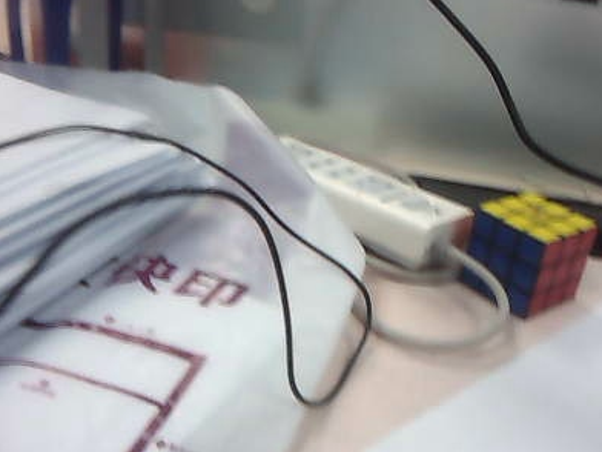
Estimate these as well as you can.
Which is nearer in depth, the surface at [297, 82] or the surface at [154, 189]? the surface at [154, 189]
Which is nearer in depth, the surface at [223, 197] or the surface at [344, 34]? the surface at [223, 197]
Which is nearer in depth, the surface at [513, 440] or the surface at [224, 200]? the surface at [513, 440]
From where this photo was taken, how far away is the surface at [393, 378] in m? 0.37 m
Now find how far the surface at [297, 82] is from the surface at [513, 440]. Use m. 0.42 m
